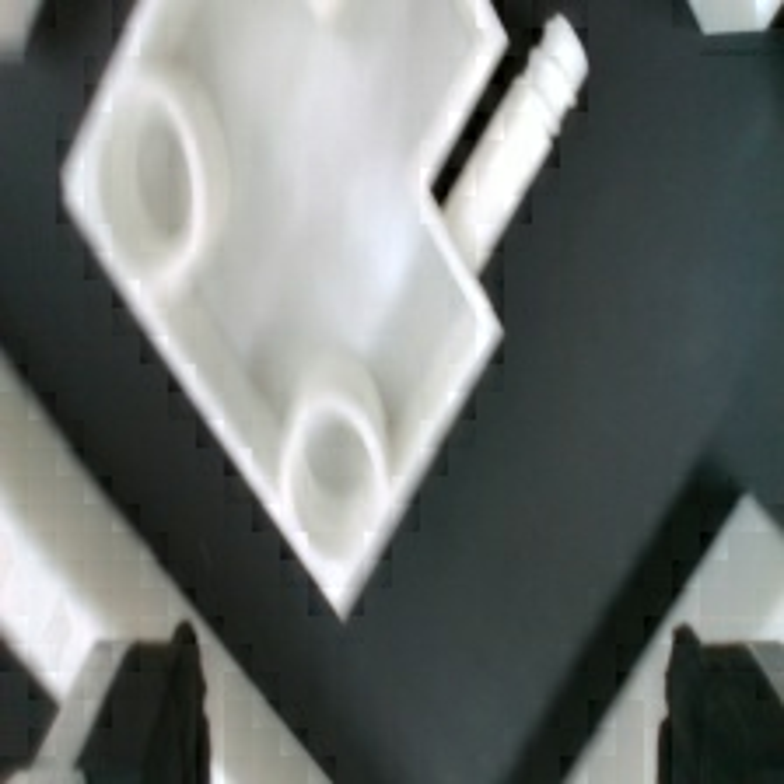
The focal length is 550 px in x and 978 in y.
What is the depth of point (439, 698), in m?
0.21
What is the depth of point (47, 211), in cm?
18.0
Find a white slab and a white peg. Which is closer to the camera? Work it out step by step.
White slab: at (299, 264), depth ≈ 18.3 cm
White peg: at (519, 124), depth ≈ 16.0 cm
Depths: 16.0 < 18.3
Closer to the camera: white peg
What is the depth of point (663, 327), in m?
0.19
